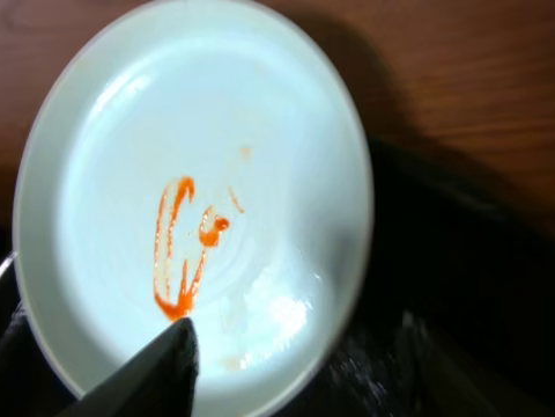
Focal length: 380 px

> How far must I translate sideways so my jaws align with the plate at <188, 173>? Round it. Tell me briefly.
5 centimetres left to line up with the plate at <188, 173>.
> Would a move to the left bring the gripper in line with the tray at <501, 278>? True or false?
False.
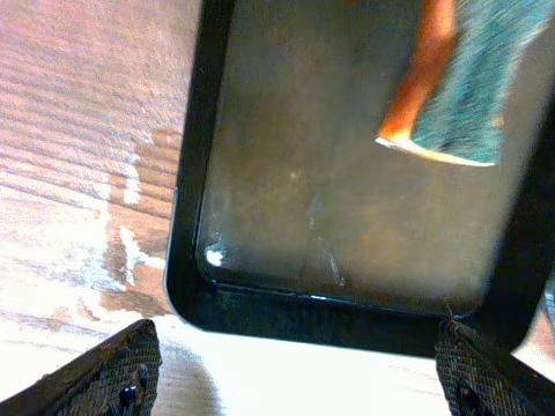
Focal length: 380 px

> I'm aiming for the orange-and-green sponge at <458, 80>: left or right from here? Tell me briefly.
I'd say right.
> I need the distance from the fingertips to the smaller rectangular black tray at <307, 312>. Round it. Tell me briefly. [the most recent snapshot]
11 centimetres away.
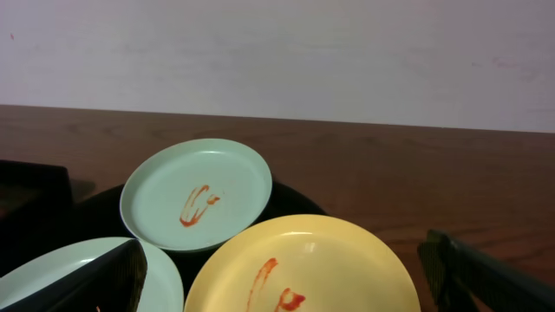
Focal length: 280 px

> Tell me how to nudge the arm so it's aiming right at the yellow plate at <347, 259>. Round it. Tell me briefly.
7 centimetres right and 14 centimetres down, roughly.
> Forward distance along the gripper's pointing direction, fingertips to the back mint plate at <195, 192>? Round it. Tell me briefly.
Approx. 24 centimetres.
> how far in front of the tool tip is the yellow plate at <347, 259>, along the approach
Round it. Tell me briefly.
The yellow plate at <347, 259>: 14 centimetres.
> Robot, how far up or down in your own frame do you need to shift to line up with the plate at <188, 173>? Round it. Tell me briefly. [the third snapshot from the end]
1 centimetre up in the tool frame.
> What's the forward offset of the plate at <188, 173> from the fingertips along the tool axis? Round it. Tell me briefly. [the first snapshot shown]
Approximately 10 centimetres.
